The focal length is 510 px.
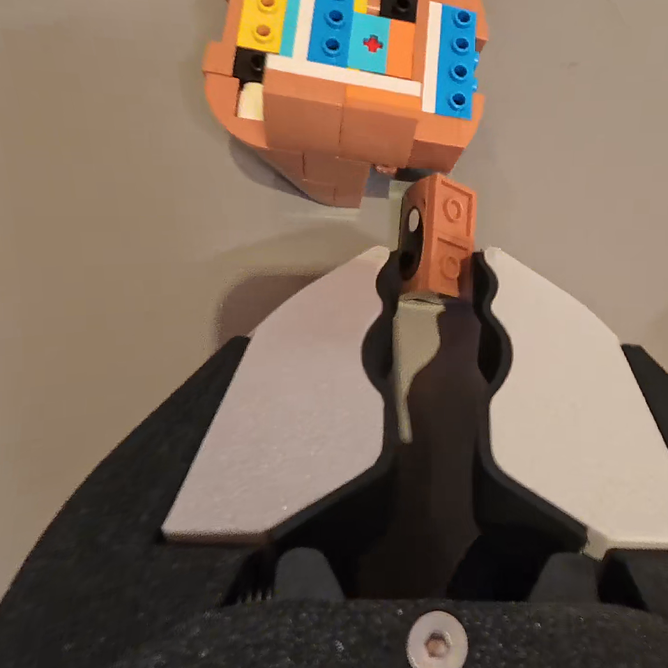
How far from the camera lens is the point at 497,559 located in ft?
0.44

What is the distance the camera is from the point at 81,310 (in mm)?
160

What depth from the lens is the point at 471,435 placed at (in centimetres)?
13.9

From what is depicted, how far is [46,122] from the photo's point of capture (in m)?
0.17

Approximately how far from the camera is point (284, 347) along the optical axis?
0.10 m

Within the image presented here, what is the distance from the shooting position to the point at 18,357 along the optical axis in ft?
0.53

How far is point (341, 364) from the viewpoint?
0.299 feet

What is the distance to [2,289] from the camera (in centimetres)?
16.4

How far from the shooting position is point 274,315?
105mm
